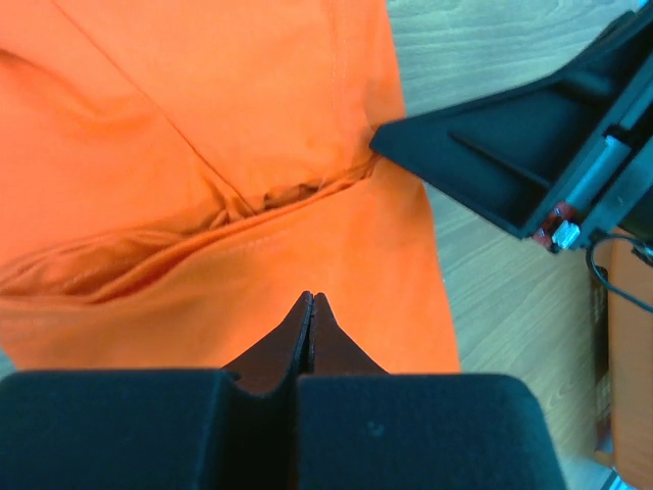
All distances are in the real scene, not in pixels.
The spot at pixel x=487, y=309 and the spot at pixel x=469, y=213 sit about 8.3 cm from each other.
The spot at pixel x=422, y=108 and the spot at pixel x=595, y=52 sit about 13.0 cm from each other.
The spot at pixel x=201, y=389 and the spot at pixel x=594, y=235 sit about 17.3 cm from each other.
The spot at pixel x=422, y=108 sits 26.6 cm from the camera.
The depth gap between the spot at pixel x=201, y=389 and the farther spot at pixel x=71, y=214 is 12.0 cm.
The photo places the spot at pixel x=487, y=309 at a depth of 32.6 cm.
